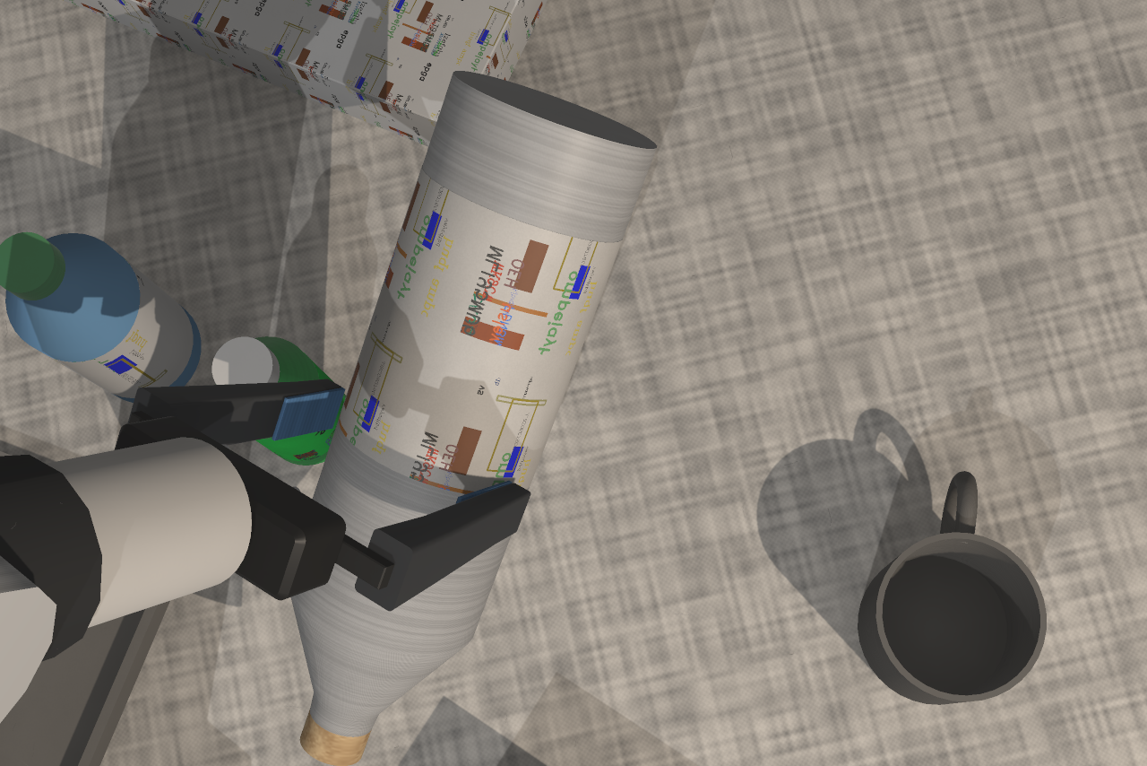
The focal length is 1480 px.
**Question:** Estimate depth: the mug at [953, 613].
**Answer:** 78.8 centimetres.

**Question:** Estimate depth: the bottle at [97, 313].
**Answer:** 73.3 centimetres.

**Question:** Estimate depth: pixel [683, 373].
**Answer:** 83.3 centimetres.

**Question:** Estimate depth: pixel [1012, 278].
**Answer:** 83.2 centimetres.

